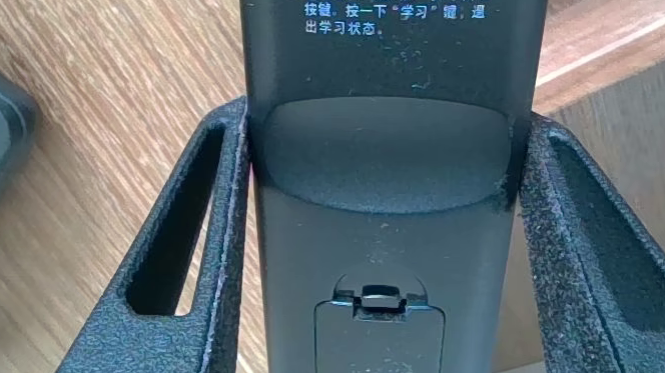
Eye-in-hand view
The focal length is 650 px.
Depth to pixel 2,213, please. 25.4 centimeters
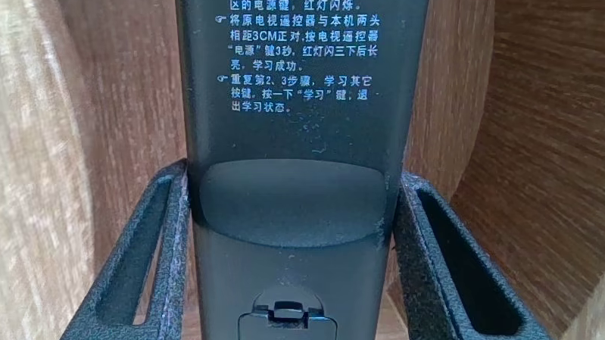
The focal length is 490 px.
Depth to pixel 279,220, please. 11.1 centimeters
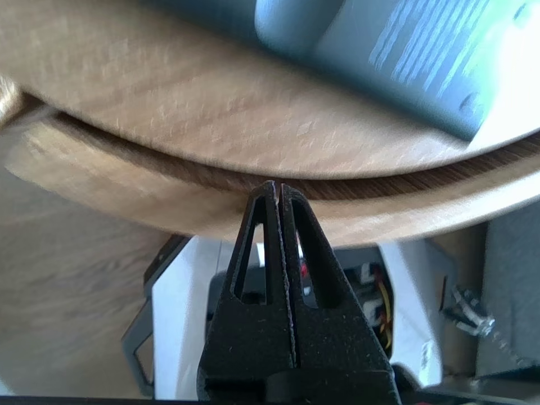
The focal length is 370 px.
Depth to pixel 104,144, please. 10.7 centimeters
